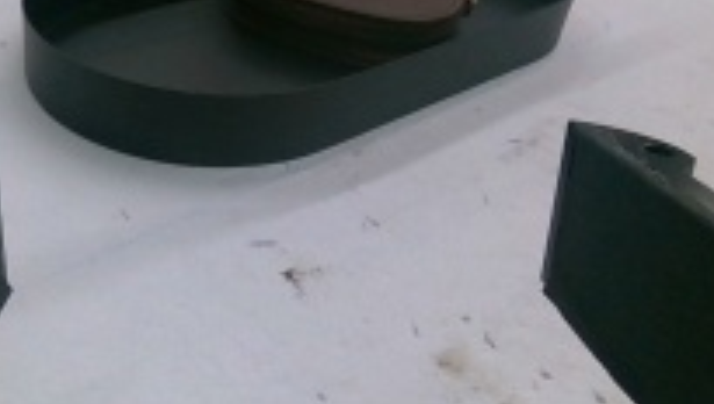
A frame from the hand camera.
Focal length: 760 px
In the comparison between pixel (370,343) and pixel (81,395), the closer to the camera is pixel (81,395).
From where the picture was taken, pixel (276,47) is about 0.350 m away.
Along the camera's viewing axis, pixel (524,193) is 0.290 m out.
Pixel (134,252) sits 0.224 m from the camera.
The camera is separated from pixel (40,235) by 0.221 m.
Taking depth into account, pixel (81,395) and pixel (276,47) are 0.210 m apart.
